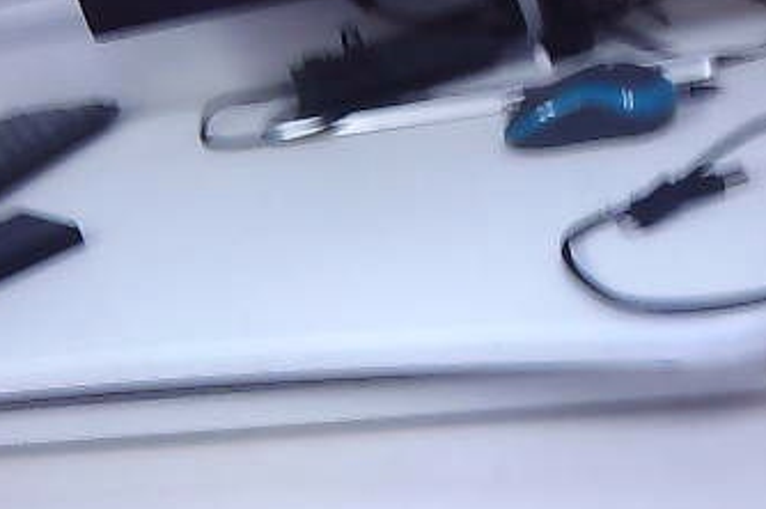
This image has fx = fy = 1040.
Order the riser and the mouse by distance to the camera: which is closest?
the riser
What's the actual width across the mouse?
roughly 3.9cm
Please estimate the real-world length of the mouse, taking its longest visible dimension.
roughly 9.1cm
